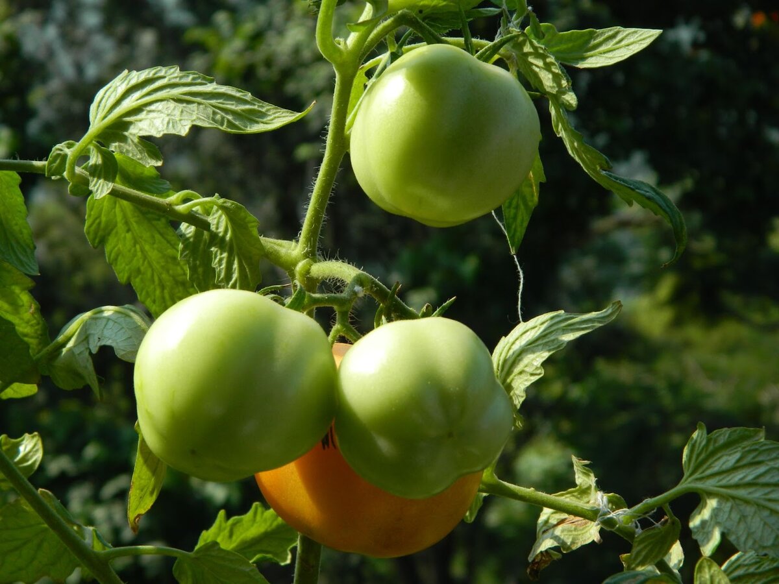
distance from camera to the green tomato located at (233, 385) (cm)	40.4
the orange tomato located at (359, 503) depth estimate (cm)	46.8
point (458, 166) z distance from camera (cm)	42.0
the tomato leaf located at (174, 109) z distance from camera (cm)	45.1
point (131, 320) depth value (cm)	49.2
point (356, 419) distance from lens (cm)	41.1
